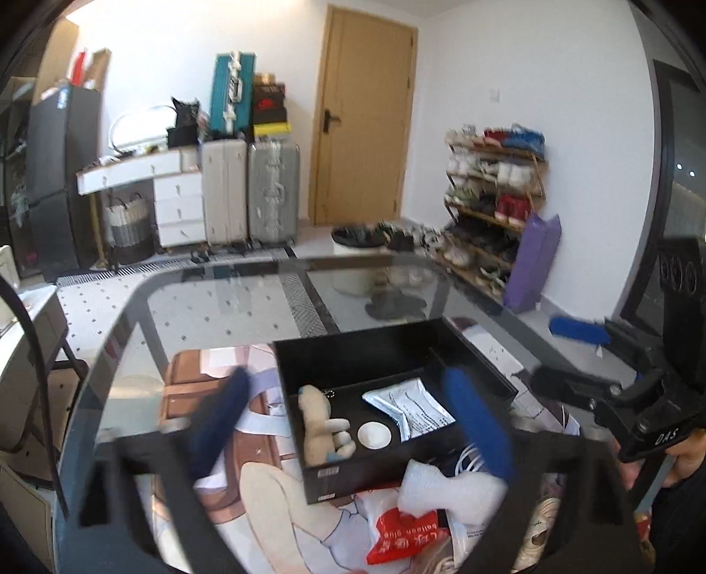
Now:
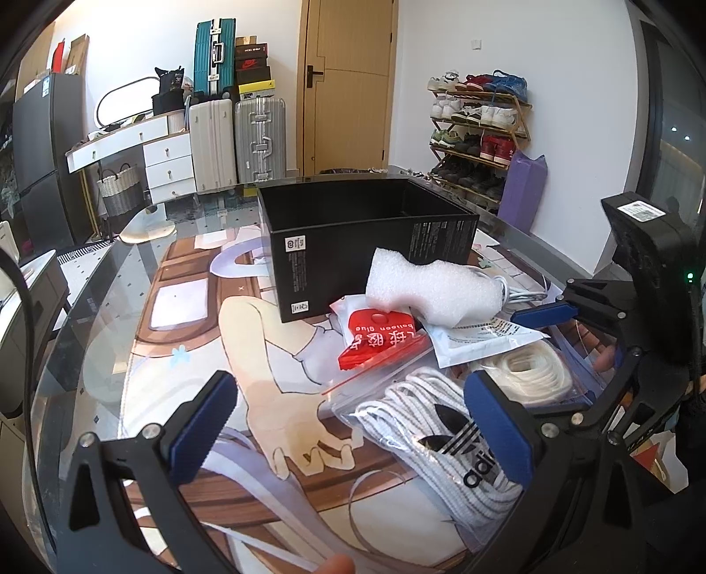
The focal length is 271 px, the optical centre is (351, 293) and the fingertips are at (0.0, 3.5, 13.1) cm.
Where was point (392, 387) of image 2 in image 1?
out of view
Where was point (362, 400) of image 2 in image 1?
out of view
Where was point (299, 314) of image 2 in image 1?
[325, 499]
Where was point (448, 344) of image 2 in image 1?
[465, 544]
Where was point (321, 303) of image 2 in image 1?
[348, 489]
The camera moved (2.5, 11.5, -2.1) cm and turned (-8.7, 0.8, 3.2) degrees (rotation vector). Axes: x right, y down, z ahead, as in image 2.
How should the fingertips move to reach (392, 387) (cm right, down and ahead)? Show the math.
Match in image 1: out of view, so can't triangulate
Depth by eye: about 13.8 cm
Right of the camera: about 2.2 cm
Down from the camera: about 5.1 cm
From the fingertips = (right, down, depth) - fingertips = (2.2, 5.1, 13.8) - (0.0, 3.5, 13.1) = (2.2, 1.6, 0.7) cm
Is that point where the fingertips would close? maybe
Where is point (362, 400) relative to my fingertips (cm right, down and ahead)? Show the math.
Match in image 1: out of view, so can't triangulate
Depth by eye: about 13.6 cm
Right of the camera: about 0.6 cm
Down from the camera: about 5.7 cm
From the fingertips = (right, down, depth) - fingertips = (0.6, 5.7, 13.6) - (0.0, 3.5, 13.1) = (0.6, 2.2, 0.5) cm
Is that point where the fingertips would close? no
